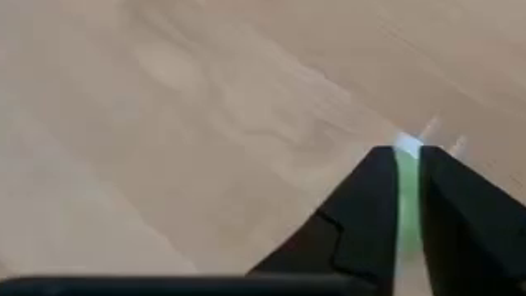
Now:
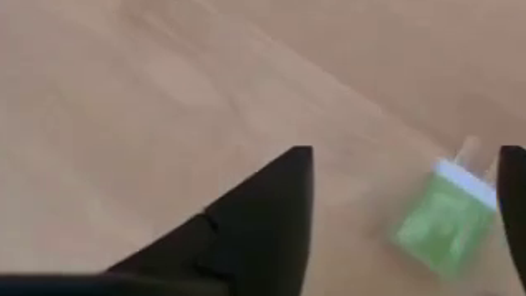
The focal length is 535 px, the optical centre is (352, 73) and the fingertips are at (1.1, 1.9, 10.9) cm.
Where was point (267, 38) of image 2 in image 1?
[257, 36]
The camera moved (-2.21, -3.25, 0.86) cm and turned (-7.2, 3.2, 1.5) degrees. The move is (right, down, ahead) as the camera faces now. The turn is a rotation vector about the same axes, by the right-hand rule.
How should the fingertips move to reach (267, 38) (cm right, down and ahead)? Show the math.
In image 1: (257, 36)
Lens distortion: small
With the camera's turn undone = (257, 36) rotated by (7.2, -3.2, -1.5) degrees = (222, -30)
Parallax in y = -30 - 38 = -68 px
Pixels from centre = -30 - 73 = -103 px
Depth = (focal length * move down - pixels from centre * move ahead) / parallax = (535 * (-3.25) - (-103) * 0.86) / (-68) = (-1738.75 - (-88.58)) / (-68) = -1650.17 / (-68) = 24.3 cm
Right of the camera = (x - centre x) * depth / focal length = (267 - 352) * 24.3 / 535 = -3.9 cm
Down from the camera = (y - centre y) * depth / focal length = (38 - 73) * 24.3 / 535 = -1.6 cm
From the fingertips = (right, down, depth) - fingertips = (-3.9, -1.6, 24.3) - (1.1, 1.9, 10.9) = (-5.0, -3.5, 13.4) cm
Would the fingertips close on that exact spot? no
